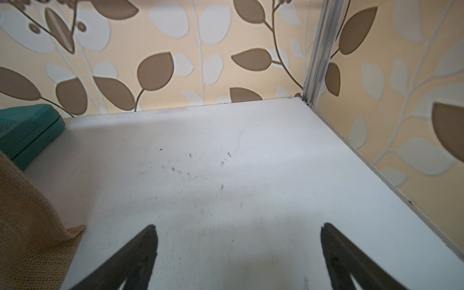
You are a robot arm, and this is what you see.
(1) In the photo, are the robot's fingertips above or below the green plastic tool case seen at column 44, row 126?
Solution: below
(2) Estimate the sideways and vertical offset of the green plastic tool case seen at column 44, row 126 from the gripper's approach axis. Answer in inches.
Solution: left: 14.9 and down: 1.1
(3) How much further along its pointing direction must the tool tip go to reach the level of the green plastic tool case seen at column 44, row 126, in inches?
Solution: 9.1
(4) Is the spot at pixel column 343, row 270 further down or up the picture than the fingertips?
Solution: down
